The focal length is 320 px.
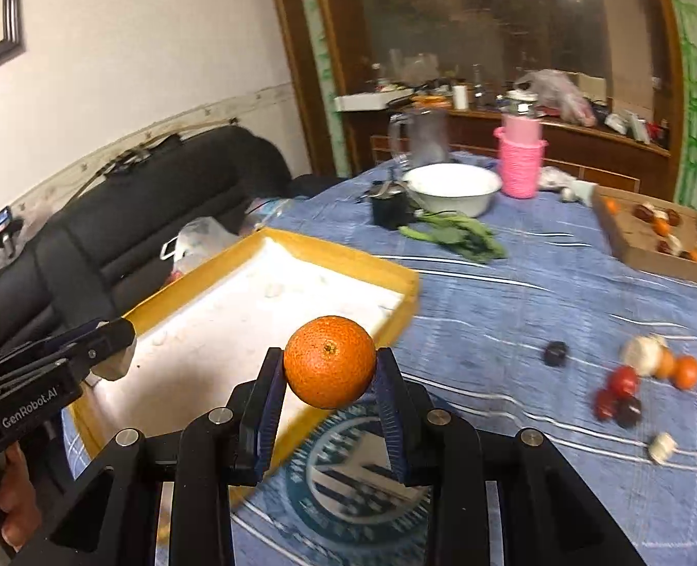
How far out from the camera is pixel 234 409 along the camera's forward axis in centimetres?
8.0

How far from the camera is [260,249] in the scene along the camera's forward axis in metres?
0.41

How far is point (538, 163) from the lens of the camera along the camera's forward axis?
439mm

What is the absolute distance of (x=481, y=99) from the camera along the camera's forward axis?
873 mm

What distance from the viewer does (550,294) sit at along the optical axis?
292 millimetres

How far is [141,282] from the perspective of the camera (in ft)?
2.74

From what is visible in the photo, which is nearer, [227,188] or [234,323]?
[234,323]

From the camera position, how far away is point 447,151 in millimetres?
517

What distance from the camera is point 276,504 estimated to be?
175 millimetres

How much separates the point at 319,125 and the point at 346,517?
1.50 metres

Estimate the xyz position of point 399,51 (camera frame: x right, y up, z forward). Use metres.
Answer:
(0.226, 0.930, 1.021)

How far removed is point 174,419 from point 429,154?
0.54 m

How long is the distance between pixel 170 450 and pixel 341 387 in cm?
5.8

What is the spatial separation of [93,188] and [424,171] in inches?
42.01

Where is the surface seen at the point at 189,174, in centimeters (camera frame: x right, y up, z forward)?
(-56.0, 38.5, 97.4)

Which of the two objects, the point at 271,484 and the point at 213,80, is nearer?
the point at 271,484

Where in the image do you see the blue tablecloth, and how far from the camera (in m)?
[535,301], 0.289 m

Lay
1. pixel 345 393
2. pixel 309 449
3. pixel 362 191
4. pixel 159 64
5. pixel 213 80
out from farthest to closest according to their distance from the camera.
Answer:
pixel 213 80 > pixel 159 64 > pixel 362 191 > pixel 309 449 > pixel 345 393
